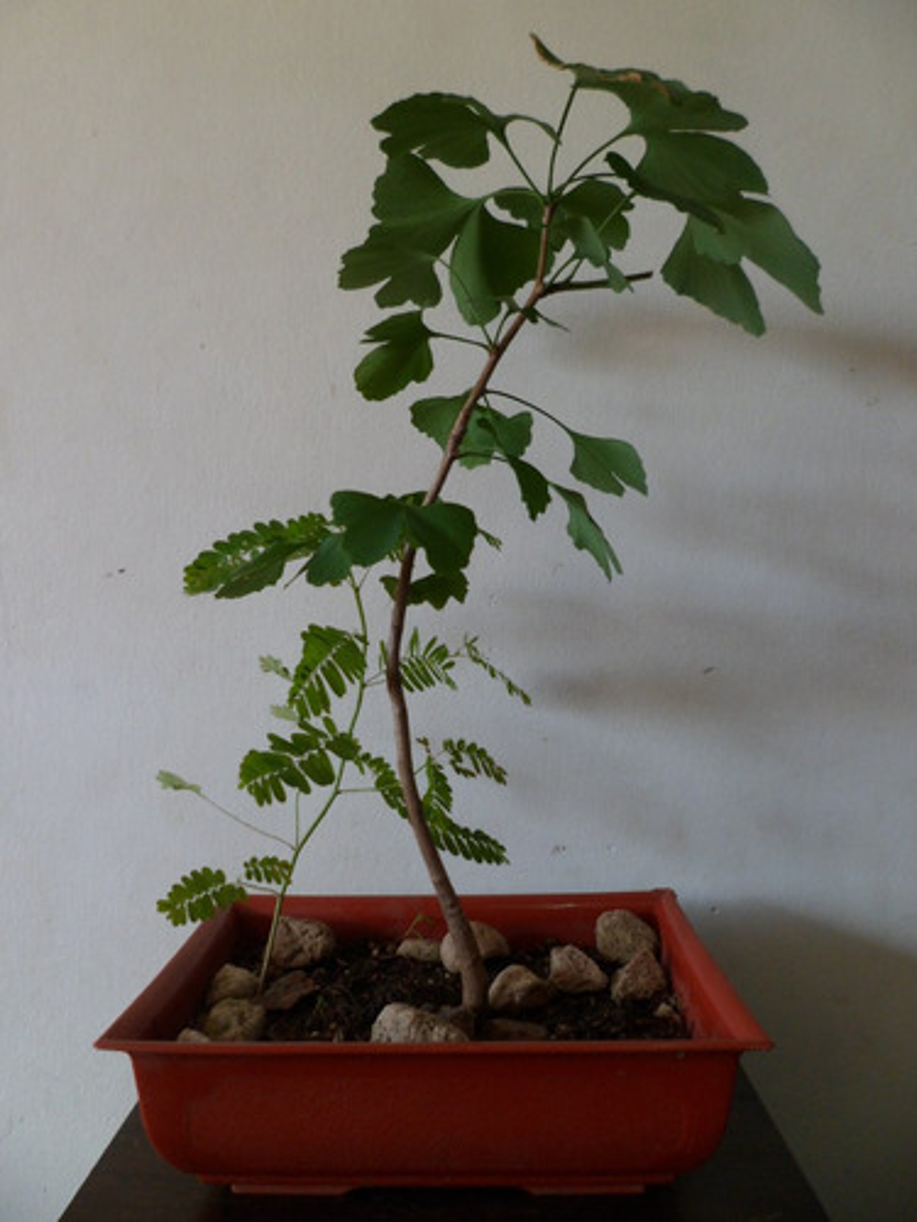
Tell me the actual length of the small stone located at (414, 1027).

Taking its longest dimension, the small stone located at (414, 1027) measures about 1.7 in.

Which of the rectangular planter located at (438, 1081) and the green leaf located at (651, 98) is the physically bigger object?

Measured along its longest side, the larger of the rectangular planter located at (438, 1081) and the green leaf located at (651, 98) is the rectangular planter.

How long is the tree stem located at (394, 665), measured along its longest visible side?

The estimate for the length of the tree stem located at (394, 665) is 15.5 in.

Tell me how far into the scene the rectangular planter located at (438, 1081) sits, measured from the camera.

The rectangular planter located at (438, 1081) is at a depth of 25.0 in.

